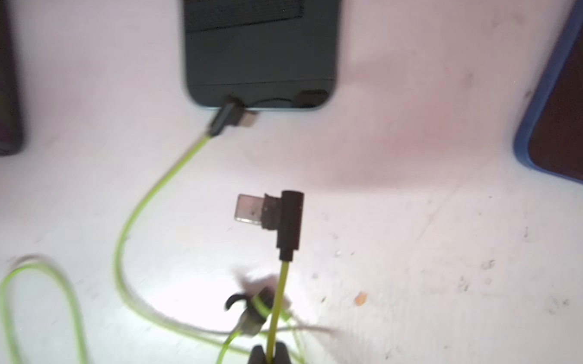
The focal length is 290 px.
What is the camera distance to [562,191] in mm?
143

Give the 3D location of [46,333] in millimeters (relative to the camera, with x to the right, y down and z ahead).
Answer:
(-156, 90, 171)

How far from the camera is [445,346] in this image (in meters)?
0.16

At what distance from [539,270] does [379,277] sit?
0.08 meters

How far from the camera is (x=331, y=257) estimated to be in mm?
154

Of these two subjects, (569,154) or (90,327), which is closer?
(569,154)

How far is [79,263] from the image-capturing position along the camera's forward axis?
0.530 feet

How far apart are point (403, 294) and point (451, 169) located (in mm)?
64

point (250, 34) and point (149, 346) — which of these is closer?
point (250, 34)

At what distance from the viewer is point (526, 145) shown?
13.5 cm

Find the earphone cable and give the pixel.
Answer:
[278,294]

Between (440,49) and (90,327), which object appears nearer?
(440,49)

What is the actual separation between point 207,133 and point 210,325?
10.3 centimetres

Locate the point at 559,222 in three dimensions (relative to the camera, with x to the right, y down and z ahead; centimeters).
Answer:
(12.6, 1.8, 14.5)

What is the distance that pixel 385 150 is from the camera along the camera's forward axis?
14.4 cm

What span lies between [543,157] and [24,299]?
0.29m

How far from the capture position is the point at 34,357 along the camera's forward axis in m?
0.17

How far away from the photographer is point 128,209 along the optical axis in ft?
0.51
